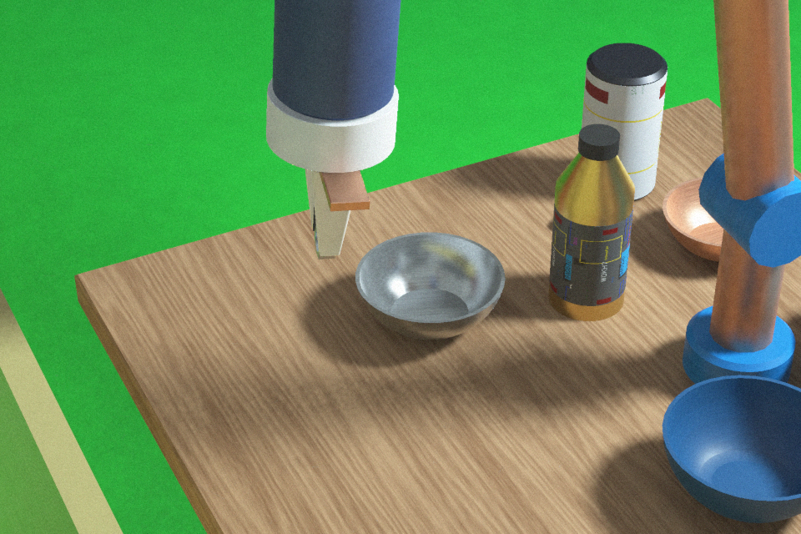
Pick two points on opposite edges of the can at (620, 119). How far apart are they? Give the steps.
Actual span ~ 6.5 cm
Edge pixels: (582, 116), (661, 124)
Span in pixels = sqrt((661 - 582)**2 + (124 - 116)**2) = 79 px
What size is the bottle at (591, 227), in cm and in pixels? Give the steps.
Actual span ~ 15.7 cm
Edge pixels: (583, 321), (601, 124)
Span in pixels = sqrt((601 - 583)**2 + (321 - 124)**2) = 198 px
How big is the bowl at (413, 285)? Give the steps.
Actual span ~ 11.1 cm
Edge pixels: (357, 285), (503, 285)
Span in pixels = 503 - 357 = 146 px
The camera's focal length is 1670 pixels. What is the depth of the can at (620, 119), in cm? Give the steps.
Distance = focal length * actual span / span in pixels = 1670 * 6.5 / 79 = 137.4 cm
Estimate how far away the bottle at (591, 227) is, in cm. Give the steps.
Distance = focal length * actual span / span in pixels = 1670 * 15.7 / 198 = 132.4 cm
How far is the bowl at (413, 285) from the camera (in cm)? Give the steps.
Distance = focal length * actual span / span in pixels = 1670 * 11.1 / 146 = 127.0 cm
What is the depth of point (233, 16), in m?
3.517
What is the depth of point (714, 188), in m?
1.153
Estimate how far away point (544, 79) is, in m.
3.307
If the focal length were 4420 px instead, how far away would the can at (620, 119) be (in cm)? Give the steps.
Distance = focal length * actual span / span in pixels = 4420 * 6.5 / 79 = 363.7 cm
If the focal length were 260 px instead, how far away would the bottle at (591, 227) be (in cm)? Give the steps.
Distance = focal length * actual span / span in pixels = 260 * 15.7 / 198 = 20.6 cm
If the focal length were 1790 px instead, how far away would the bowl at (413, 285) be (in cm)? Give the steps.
Distance = focal length * actual span / span in pixels = 1790 * 11.1 / 146 = 136.1 cm
